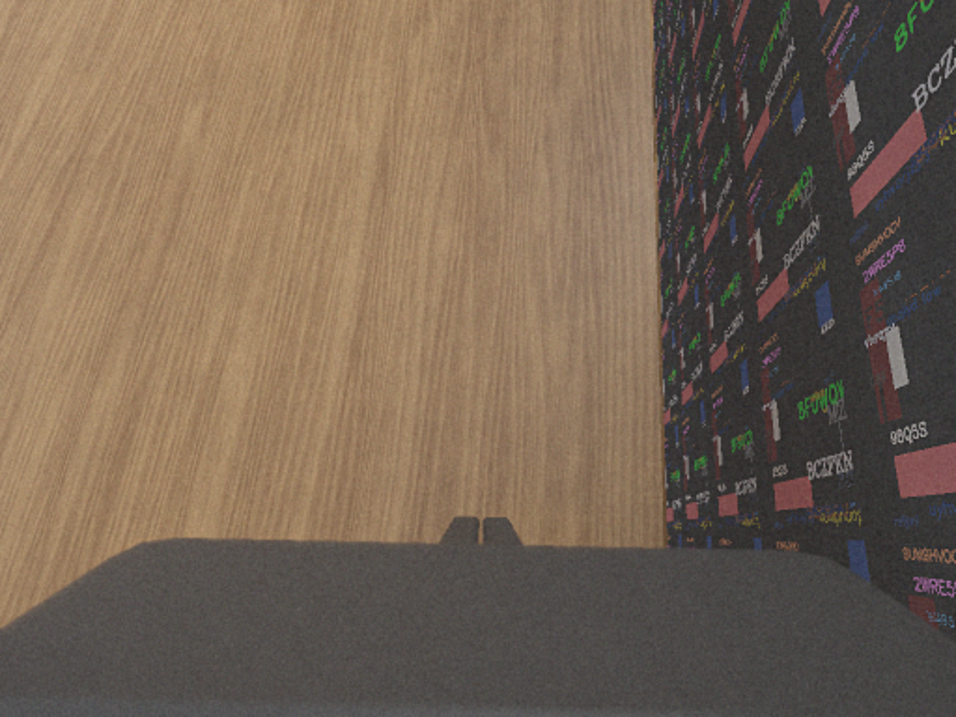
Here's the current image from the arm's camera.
<question>Estimate the gripper-frame move that brings the fingertips to the point at (79,299).
[A] left 25.4 cm; down 6.1 cm; forward 19.7 cm
[B] left 25.4 cm; up 6.1 cm; forward 19.7 cm
[C] right 25.4 cm; down 6.1 cm; forward 19.7 cm
[D] right 25.4 cm; up 6.1 cm; forward 19.7 cm</question>
<answer>B</answer>
<question>how far left or right do the fingers have to go to be in line with the point at (253,359)
[A] left 12.9 cm
[B] right 12.9 cm</question>
<answer>A</answer>
<question>Which side would I find the point at (393,381) on relative to my fingers, left or right?
[A] right
[B] left</question>
<answer>B</answer>
<question>How far ahead, along the approach direction, is the point at (393,381) from the gripper fingers?
[A] 28.8 cm
[B] 14.3 cm
[C] 7.1 cm
[D] 3.5 cm</question>
<answer>B</answer>
